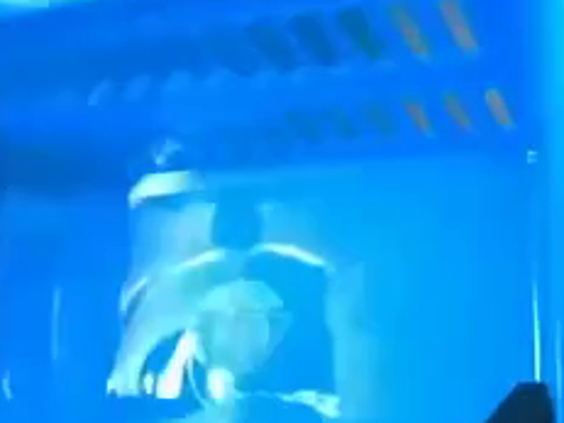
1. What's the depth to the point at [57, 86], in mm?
roughly 159 millimeters
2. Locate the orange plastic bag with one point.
not visible
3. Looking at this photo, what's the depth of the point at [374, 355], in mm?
roughly 168 millimeters
